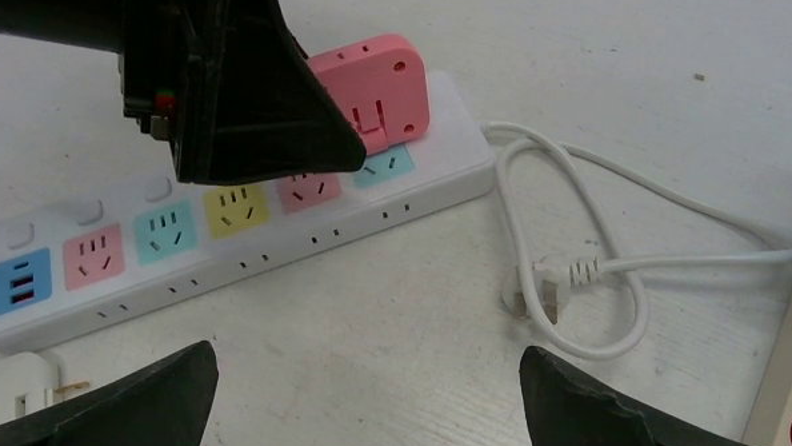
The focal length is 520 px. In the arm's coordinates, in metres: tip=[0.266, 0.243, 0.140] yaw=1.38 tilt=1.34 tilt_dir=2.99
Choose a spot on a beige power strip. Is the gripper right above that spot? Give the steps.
Beige power strip: at (780, 426)
Going straight down, the gripper lands at: (408, 442)
Gap right in the picture ≈ 0.159 m
Gap up in the picture ≈ -0.001 m
Picture right, in the arm's axes = (cos(yaw), sin(yaw)) = (cos(1.38), sin(1.38)) = (0.190, 0.982)
Picture up, in the arm's axes = (-sin(yaw), cos(yaw)) = (-0.982, 0.190)
Move = gap right × picture right + gap up × picture up = 0.159 × (0.190, 0.982) + (-0.001) × (-0.982, 0.190) = (0.031, 0.156) m
New position = tip + move = (0.266, 0.243) + (0.031, 0.156) = (0.297, 0.399) m
Distance to move = √(0.031² + 0.156²) = 0.159 m
Lined up (within 0.02 m)? 0.159 ≥ 0.02, so no
